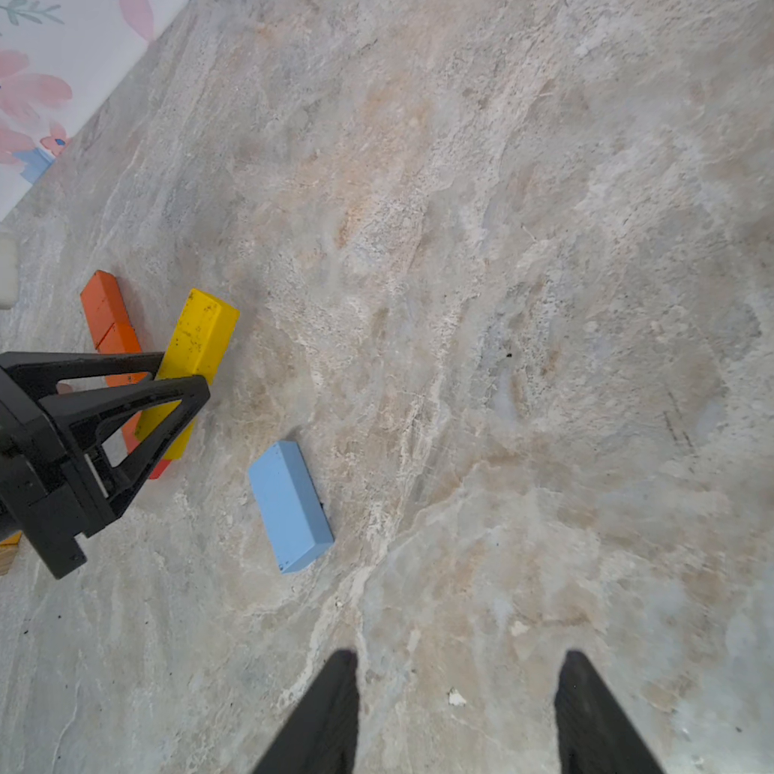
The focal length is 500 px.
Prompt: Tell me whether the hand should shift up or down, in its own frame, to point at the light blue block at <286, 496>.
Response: It's down.

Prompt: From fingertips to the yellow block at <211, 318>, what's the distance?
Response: Looks like 25.6 cm.

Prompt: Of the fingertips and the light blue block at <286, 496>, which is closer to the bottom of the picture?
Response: The fingertips are closer to the bottom edge than the light blue block at <286, 496>.

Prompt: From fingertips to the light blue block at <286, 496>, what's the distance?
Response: Looks like 20.0 cm.

